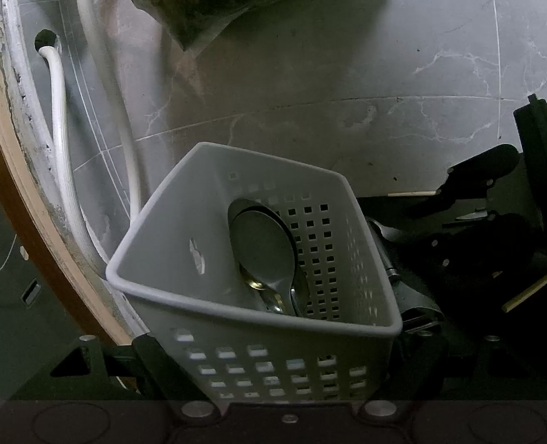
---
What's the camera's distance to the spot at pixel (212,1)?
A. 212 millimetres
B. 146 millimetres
A

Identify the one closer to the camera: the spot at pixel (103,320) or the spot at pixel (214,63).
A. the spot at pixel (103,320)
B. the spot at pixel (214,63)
B

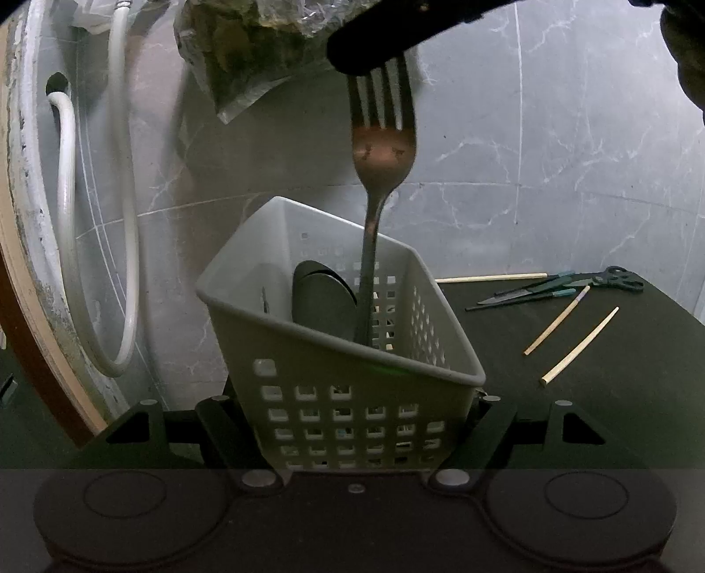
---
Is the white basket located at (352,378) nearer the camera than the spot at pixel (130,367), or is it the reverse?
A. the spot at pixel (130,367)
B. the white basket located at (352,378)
B

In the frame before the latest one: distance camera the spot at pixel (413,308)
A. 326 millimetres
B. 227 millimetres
B

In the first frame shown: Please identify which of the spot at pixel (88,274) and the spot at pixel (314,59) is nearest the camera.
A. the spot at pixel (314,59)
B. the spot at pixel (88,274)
A

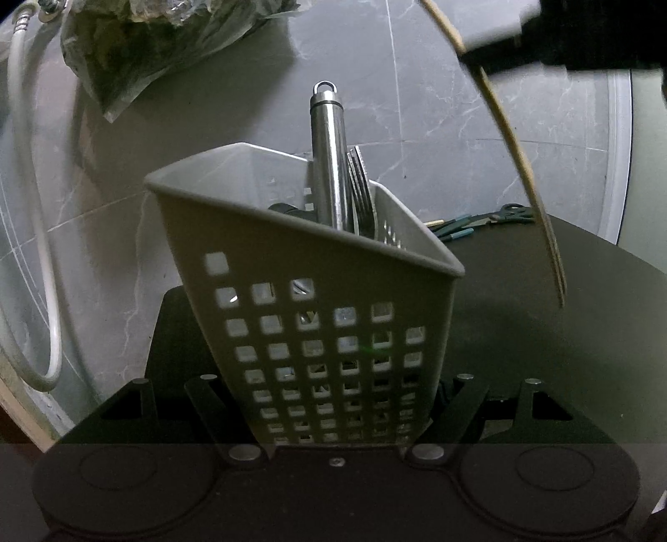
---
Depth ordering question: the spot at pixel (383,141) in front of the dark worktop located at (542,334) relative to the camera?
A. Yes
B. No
B

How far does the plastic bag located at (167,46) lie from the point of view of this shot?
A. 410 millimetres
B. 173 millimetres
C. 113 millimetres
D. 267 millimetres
B

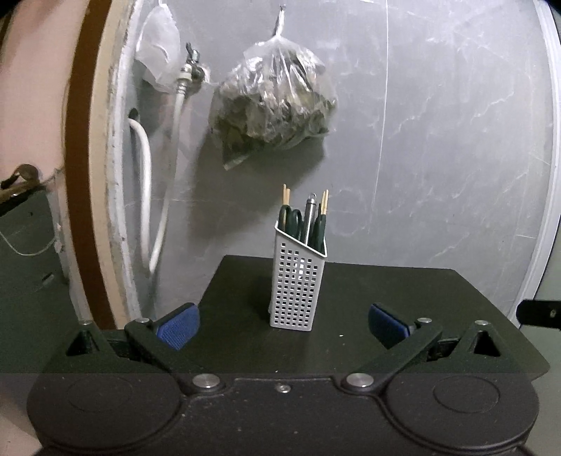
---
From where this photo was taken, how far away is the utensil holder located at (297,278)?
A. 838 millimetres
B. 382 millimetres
B

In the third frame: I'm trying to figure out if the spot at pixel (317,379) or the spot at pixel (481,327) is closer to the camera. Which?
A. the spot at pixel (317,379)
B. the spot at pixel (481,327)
A

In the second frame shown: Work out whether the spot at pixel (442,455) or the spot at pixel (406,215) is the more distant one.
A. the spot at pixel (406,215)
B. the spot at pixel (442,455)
A

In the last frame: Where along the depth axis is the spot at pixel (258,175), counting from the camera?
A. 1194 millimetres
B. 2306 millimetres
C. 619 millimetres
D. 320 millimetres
C

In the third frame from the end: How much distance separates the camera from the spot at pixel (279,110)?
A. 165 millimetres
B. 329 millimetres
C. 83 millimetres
B

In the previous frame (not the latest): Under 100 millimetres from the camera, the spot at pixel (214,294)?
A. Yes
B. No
A

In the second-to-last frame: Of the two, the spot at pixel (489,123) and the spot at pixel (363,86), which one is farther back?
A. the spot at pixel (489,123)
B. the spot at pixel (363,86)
A

